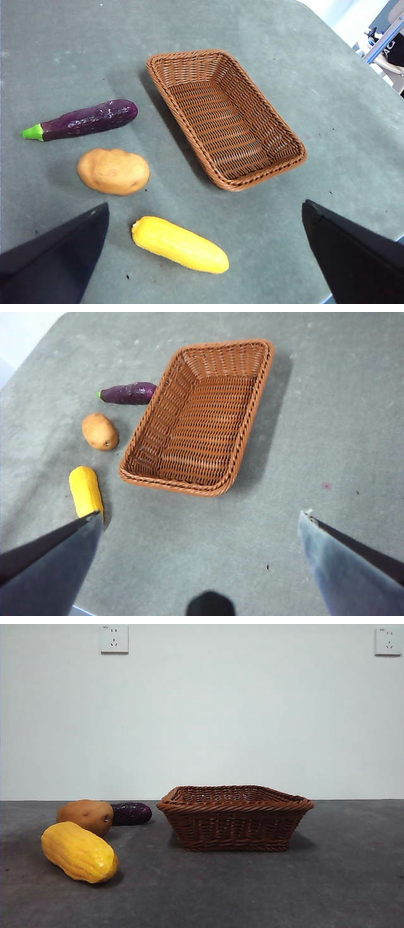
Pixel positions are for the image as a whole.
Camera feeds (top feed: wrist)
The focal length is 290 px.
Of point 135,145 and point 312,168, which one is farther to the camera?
point 312,168

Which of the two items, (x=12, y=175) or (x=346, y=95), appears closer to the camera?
(x=12, y=175)

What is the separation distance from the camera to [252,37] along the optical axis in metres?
0.812

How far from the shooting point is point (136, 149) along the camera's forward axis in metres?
0.473

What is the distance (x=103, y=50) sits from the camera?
586 millimetres

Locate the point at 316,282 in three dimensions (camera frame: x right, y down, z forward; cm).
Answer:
(16.5, 19.7, 43.7)

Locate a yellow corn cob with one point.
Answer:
(180, 243)

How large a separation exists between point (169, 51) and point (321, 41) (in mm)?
561

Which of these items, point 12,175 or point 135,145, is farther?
point 135,145

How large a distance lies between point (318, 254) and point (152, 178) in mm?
358

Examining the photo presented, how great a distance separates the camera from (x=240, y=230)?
44.7 cm

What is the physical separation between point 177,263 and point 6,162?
271 millimetres

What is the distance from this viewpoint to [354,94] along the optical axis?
81.0 centimetres

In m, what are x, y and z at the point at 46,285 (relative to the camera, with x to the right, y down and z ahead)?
(-0.048, 0.040, 0.087)

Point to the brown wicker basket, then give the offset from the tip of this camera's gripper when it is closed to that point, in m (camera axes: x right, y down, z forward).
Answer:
(222,115), offset (0.031, -0.101, 0.439)

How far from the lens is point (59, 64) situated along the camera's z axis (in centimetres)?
52.8

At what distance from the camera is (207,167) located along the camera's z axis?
422 millimetres

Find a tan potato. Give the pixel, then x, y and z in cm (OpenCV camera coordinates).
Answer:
(114, 172), at (-12.1, 2.5, 37.5)

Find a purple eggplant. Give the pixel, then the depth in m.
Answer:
(84, 119), 0.435 m

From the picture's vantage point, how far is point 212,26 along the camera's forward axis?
778mm

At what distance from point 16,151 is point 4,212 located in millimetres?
93
